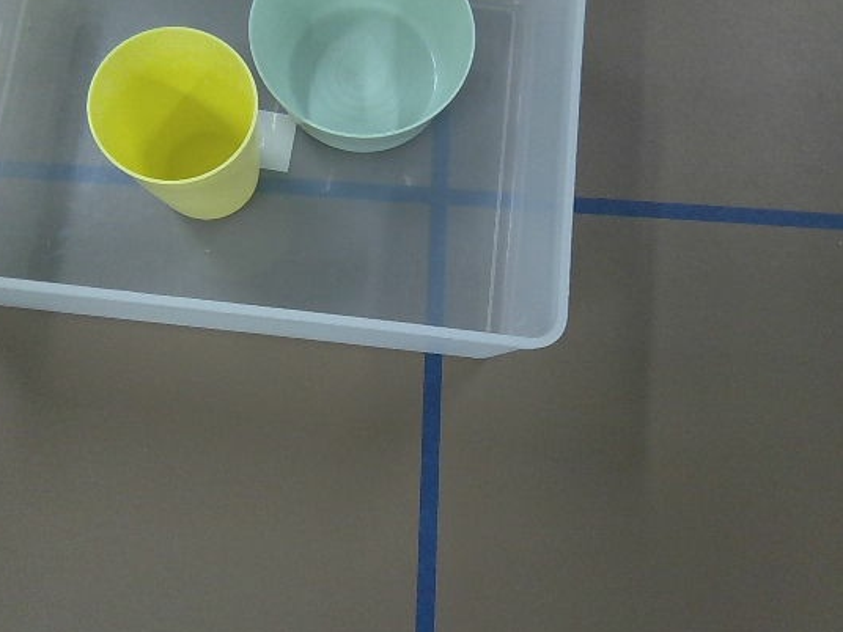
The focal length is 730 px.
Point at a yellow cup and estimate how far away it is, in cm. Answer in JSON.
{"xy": [173, 101], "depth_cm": 38.3}
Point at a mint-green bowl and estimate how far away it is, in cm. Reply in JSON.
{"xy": [362, 43], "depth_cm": 42.8}
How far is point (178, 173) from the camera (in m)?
0.408
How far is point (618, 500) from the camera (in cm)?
39.9
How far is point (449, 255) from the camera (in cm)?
41.3
